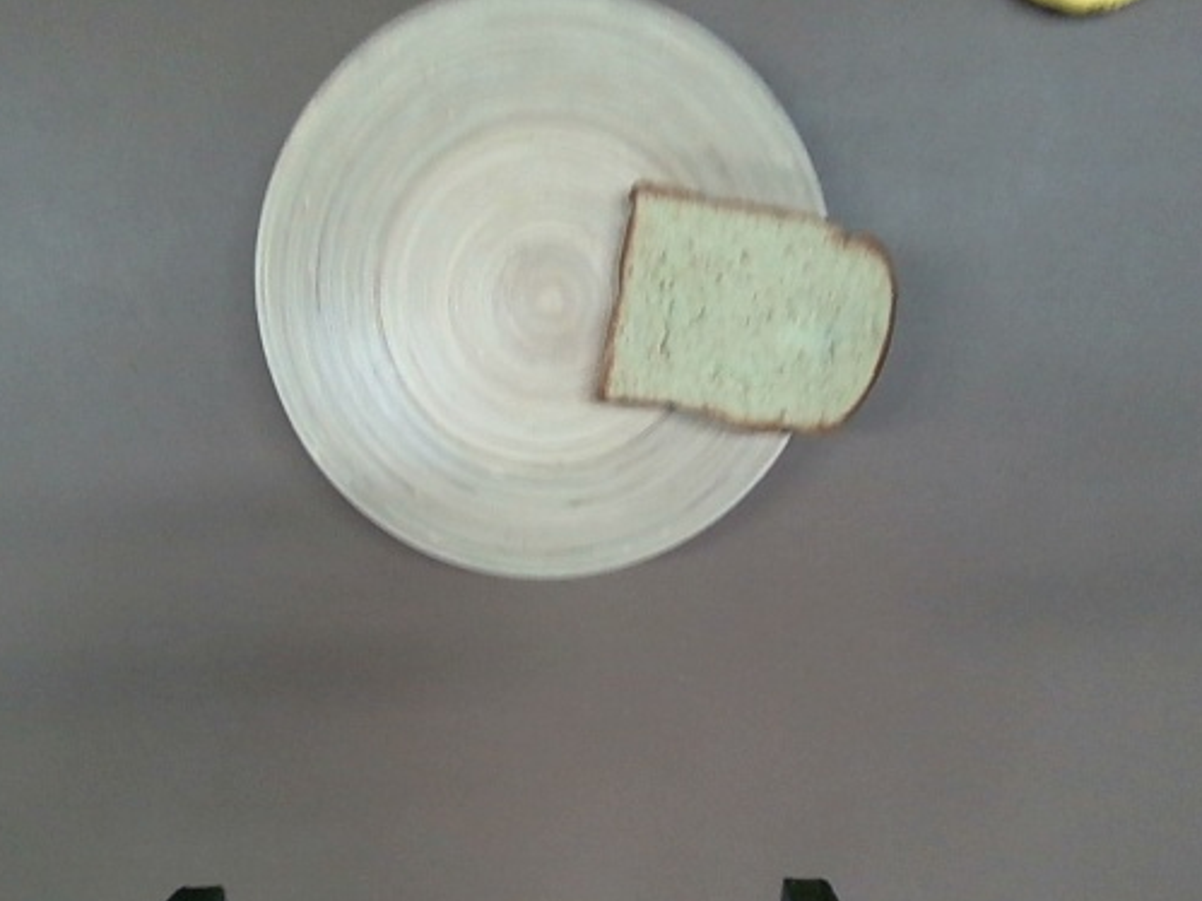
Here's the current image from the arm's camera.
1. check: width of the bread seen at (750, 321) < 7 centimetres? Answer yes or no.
No.
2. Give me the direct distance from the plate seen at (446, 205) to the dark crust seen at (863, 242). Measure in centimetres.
My estimate is 21.8 centimetres.
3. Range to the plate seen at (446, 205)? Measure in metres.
Estimated at 0.503 metres.
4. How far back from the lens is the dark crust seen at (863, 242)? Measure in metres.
Looks like 0.459 metres.
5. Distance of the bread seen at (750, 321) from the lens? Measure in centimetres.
It's about 48.1 centimetres away.
